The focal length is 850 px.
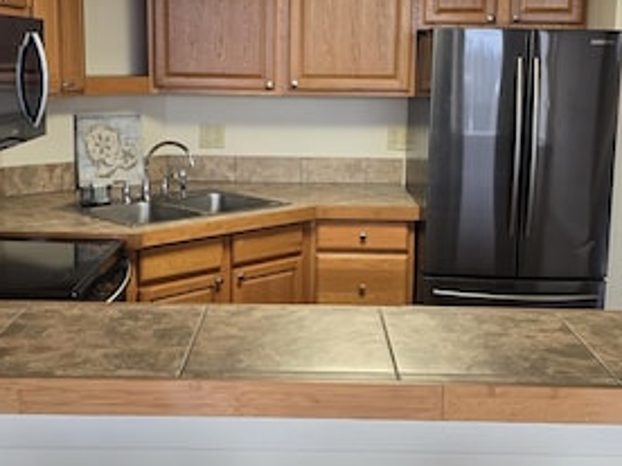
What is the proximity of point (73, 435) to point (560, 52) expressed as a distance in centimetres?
251

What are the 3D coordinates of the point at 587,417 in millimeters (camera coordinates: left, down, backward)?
(-413, 276, -1296)

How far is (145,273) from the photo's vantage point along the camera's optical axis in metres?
3.00

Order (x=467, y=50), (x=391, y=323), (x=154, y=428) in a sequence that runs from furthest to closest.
(x=467, y=50) → (x=391, y=323) → (x=154, y=428)

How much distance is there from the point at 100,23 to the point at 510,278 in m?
2.05

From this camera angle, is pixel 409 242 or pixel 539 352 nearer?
pixel 539 352

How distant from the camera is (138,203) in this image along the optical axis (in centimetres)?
358

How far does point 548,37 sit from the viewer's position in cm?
320

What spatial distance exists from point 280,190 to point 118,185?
29.0 inches

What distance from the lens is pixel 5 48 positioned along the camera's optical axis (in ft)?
7.71

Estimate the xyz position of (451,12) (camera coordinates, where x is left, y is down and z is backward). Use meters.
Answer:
(-0.61, -0.95, -3.65)

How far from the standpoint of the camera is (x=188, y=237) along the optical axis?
3.10m

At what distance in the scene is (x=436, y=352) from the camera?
1.43 m

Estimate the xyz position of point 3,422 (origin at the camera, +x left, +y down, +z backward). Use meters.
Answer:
(0.47, 0.29, -1.32)

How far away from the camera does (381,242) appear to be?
3606mm

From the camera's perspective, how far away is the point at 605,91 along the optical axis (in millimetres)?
3246

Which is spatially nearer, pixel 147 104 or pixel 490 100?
pixel 490 100

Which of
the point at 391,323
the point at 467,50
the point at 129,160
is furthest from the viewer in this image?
the point at 129,160

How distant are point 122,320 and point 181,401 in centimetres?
32

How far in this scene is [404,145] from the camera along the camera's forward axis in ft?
13.4

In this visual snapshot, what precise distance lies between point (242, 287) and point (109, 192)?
785 mm

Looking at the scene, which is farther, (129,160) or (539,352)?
(129,160)

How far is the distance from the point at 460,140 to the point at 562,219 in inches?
19.8
